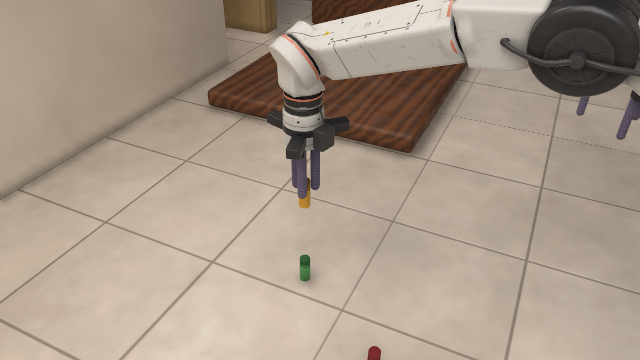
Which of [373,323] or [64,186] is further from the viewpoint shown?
[64,186]

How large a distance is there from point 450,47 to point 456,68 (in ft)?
4.252

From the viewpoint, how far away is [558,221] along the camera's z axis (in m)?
1.195

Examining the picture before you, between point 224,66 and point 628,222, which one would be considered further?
point 224,66

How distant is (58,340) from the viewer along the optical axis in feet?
2.971

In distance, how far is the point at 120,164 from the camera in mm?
1385

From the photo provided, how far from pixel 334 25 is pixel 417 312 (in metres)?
0.557

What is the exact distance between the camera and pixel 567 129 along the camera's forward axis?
5.144 ft

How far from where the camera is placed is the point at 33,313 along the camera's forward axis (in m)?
0.956

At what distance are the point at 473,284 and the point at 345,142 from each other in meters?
0.614

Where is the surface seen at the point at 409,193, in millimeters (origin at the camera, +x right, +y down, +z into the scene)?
(227, 34, 1283)

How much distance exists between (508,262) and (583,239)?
0.207 meters

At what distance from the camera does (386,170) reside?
53.93 inches

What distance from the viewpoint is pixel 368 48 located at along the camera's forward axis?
25.60 inches

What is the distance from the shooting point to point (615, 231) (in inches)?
45.91

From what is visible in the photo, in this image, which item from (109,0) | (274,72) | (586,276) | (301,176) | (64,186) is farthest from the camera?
(274,72)

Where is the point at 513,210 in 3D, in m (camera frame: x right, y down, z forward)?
(0.469, 0.074, 1.228)

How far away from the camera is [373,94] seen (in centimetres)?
162.6

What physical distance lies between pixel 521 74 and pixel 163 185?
54.58 inches

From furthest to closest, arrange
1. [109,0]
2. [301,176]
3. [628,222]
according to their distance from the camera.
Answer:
1. [109,0]
2. [628,222]
3. [301,176]

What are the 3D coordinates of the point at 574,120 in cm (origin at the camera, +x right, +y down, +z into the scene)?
(81.3, -19.0, 161.7)

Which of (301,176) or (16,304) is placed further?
(16,304)

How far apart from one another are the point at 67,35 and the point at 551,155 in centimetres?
135.0
